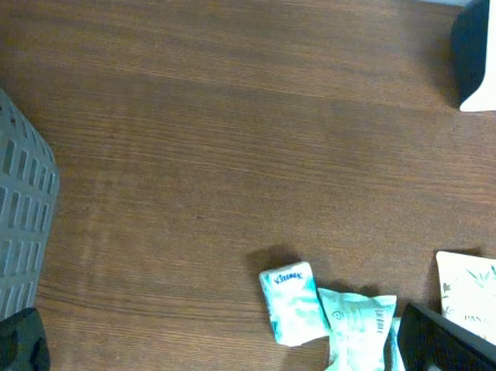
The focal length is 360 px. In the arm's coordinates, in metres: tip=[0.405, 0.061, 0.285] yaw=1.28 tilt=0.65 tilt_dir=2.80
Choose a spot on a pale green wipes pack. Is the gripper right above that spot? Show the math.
Pale green wipes pack: pixel (359, 315)
Spot straight below the gripper: (211, 283)
Gap right in the picture ~ 0.146 m
Gap up in the picture ~ -0.028 m
Picture right, in the arm's axes = (cos(yaw), sin(yaw)) = (cos(1.28), sin(1.28)) = (0.287, 0.958)
Picture up, in the arm's axes = (-sin(yaw), cos(yaw)) = (-0.958, 0.287)
Move = gap right * picture right + gap up * picture up = 0.146 * (0.287, 0.958) + (-0.028) * (-0.958, 0.287) = (0.069, 0.132) m
New position = tip + move = (0.405, 0.061) + (0.069, 0.132) = (0.474, 0.193) m
Length of the move = sqrt(0.069**2 + 0.132**2) = 0.149 m
Lined up (within 0.02 m)? 0.149 >= 0.02, so no
